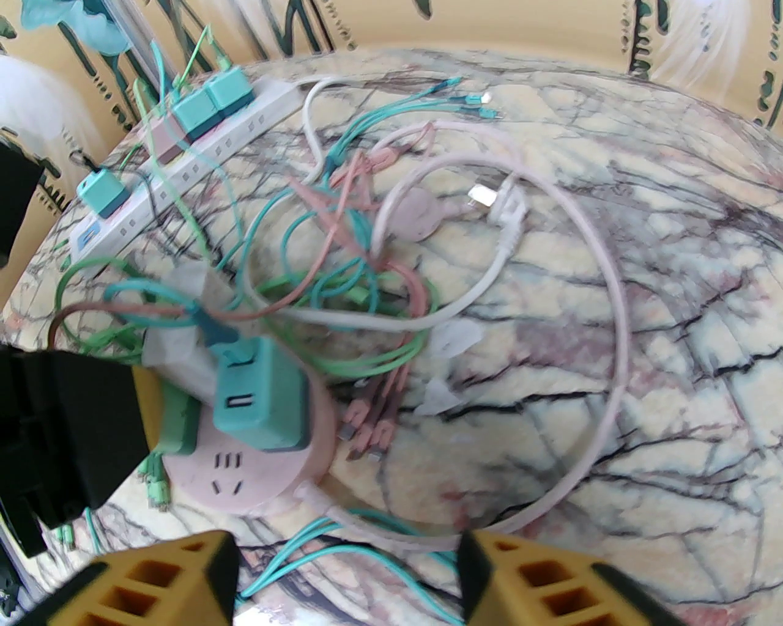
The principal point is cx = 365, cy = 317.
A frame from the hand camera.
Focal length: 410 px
quick one: x, y, z of the teal plug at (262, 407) from the camera in metres? axes x right, y down, z forward. -> (-0.035, 0.035, 0.154)
Give the vector from the gripper fingertips to the white power strip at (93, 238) in metres, in the camera frame with x right, y down, z forward. -> (-0.264, -0.129, 0.258)
